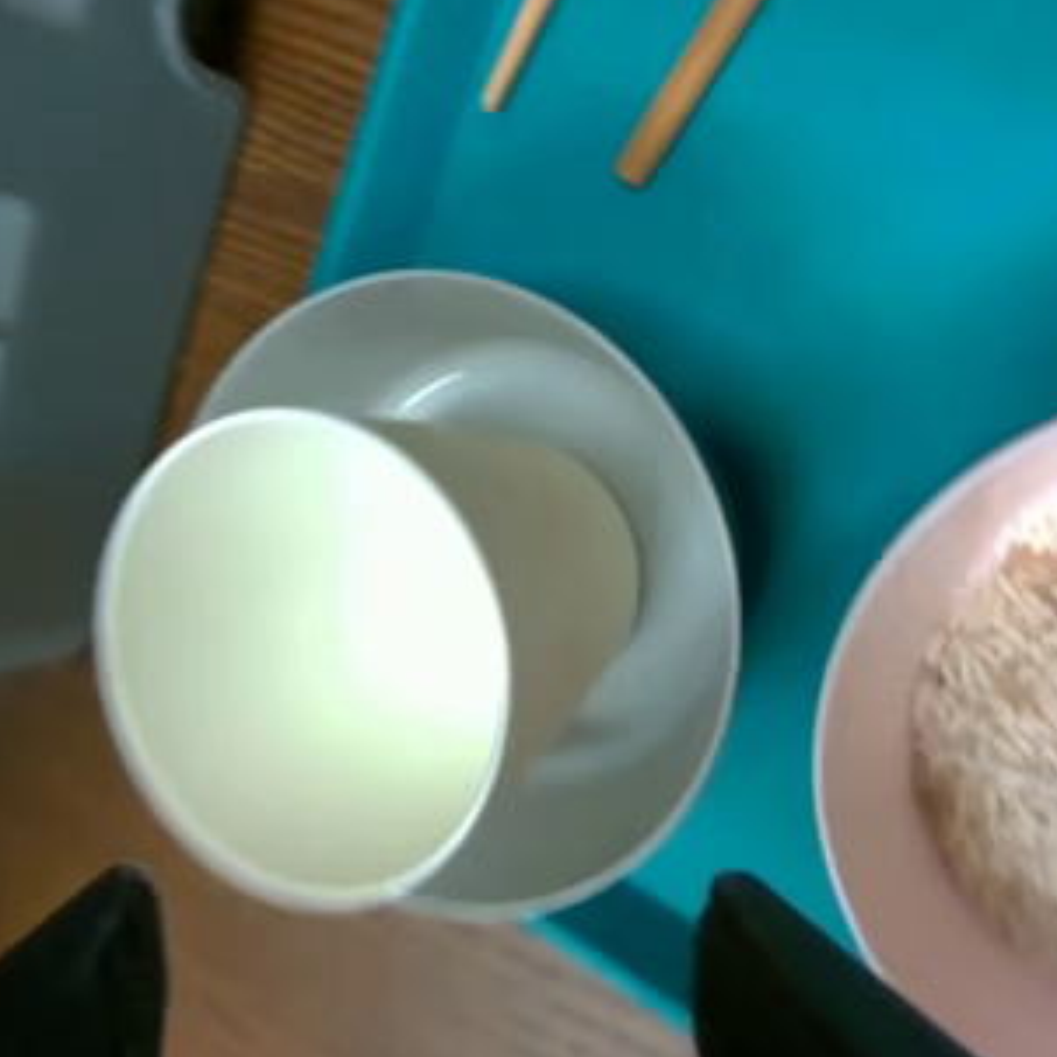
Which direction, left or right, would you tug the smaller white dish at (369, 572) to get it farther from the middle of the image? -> left
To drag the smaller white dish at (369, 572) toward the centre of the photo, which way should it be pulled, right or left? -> right
